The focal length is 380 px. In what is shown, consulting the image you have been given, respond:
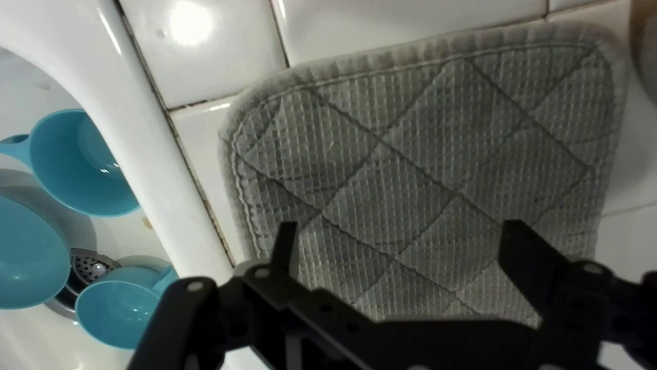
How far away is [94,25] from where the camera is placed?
144mm

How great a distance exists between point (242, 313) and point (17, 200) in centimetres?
35.1

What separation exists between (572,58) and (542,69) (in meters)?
0.013

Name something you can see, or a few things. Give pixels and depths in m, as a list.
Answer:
- grey mat (421, 154): 0.170 m

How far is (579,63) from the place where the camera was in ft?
0.519

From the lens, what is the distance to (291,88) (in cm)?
15.3

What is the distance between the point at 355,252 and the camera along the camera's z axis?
0.191m

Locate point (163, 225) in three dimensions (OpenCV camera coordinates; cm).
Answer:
(-8.3, 1.9, 18.7)

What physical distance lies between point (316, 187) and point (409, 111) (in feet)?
0.175

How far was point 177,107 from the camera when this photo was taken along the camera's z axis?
16.2cm

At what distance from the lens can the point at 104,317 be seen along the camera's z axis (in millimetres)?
422

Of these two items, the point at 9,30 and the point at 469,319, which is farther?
the point at 9,30

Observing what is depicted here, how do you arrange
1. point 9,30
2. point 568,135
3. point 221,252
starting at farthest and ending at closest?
point 221,252 → point 568,135 → point 9,30

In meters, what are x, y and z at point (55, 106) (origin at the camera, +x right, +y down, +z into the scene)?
(-0.248, -0.073, 0.339)

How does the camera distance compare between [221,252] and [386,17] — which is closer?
[386,17]

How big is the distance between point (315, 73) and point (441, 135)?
0.202ft

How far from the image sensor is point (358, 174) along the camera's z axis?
0.563ft

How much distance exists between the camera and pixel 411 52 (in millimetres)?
152
